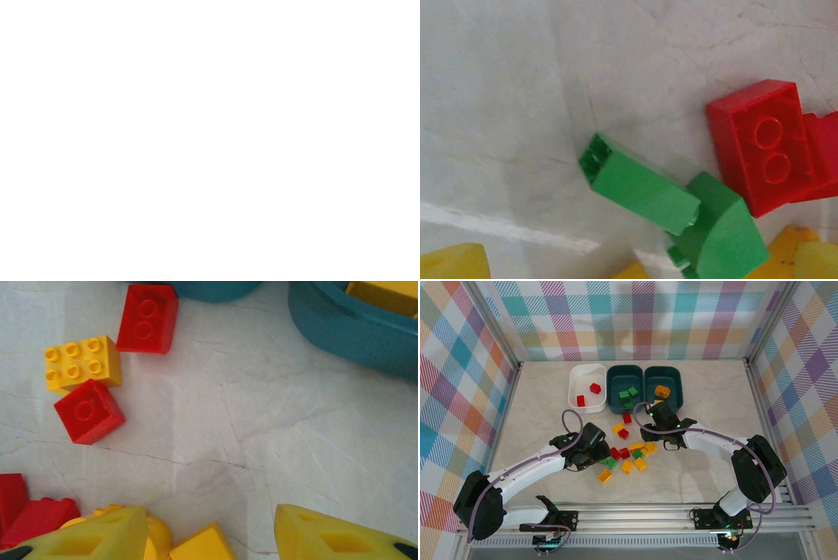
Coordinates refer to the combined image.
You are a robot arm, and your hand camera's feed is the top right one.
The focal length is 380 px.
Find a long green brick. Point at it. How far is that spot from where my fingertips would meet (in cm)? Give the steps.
Where the fingertips would meet: at (640, 263), depth ≈ 9.3 cm
Long green brick: at (637, 190), depth ≈ 12.7 cm
Forward = object depth − fingertip depth = 12.7 − 9.3 = 3.4 cm
Right of the fingertips ≈ -0.1 cm
Down from the fingertips ≈ -1.2 cm
Straight-line distance = √(forward² + right² + down²) = √(3.4² + (-0.1)² + (-1.2)²) = 3.6 cm
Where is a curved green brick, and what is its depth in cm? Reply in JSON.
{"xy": [725, 239], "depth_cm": 14.2}
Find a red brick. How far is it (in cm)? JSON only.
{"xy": [764, 142], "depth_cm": 15.2}
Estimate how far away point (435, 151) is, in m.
0.136
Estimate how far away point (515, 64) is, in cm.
13.9
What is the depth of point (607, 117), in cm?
15.2
